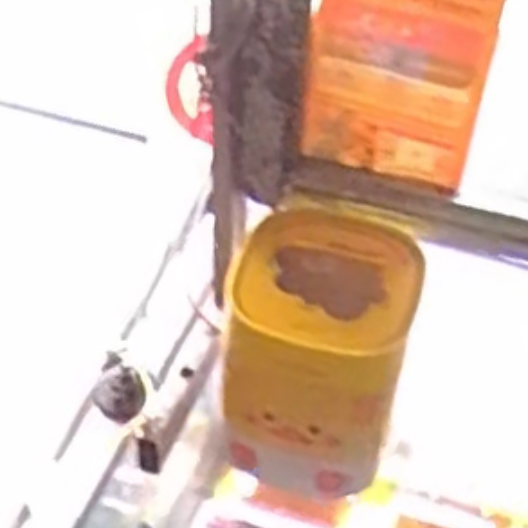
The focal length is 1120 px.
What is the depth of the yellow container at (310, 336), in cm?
66.4
